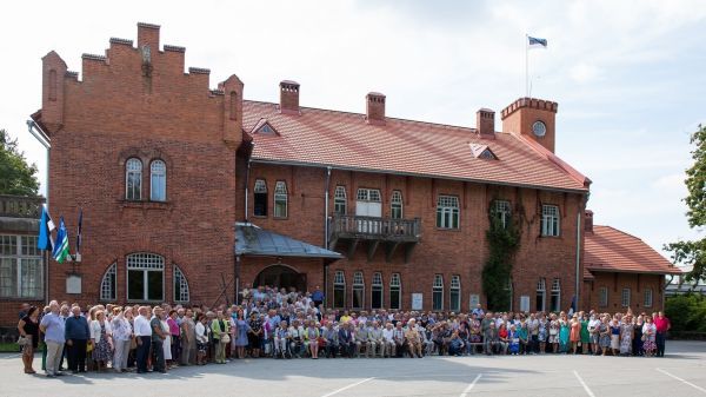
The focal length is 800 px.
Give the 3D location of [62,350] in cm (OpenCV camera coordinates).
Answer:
(-630, 329, 1728)

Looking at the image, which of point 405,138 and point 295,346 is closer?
point 295,346

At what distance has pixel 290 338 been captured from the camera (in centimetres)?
2358

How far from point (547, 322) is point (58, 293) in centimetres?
1717

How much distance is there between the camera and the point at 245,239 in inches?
1143

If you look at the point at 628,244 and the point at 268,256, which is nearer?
the point at 268,256

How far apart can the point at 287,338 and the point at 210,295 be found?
402 centimetres

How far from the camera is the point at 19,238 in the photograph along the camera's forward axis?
1046 inches

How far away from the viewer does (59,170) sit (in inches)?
974

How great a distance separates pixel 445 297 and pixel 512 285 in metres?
3.61

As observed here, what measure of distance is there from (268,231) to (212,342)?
33.4 feet

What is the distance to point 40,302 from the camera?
2617 centimetres

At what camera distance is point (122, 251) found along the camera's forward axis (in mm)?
25438

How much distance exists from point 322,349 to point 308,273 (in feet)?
17.2

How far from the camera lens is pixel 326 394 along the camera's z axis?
1478cm

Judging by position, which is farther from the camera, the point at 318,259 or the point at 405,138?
the point at 405,138

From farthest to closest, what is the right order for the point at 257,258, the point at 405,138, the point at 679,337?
the point at 679,337, the point at 405,138, the point at 257,258

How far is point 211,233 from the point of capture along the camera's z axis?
26.5m

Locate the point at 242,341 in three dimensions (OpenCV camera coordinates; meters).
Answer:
(-3.10, 4.01, 22.42)

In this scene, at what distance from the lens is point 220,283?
87.0 ft

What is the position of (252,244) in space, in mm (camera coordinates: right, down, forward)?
(-3621, 1652, 28656)

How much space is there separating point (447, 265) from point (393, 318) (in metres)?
8.49

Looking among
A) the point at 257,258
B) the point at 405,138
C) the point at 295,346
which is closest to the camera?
the point at 295,346
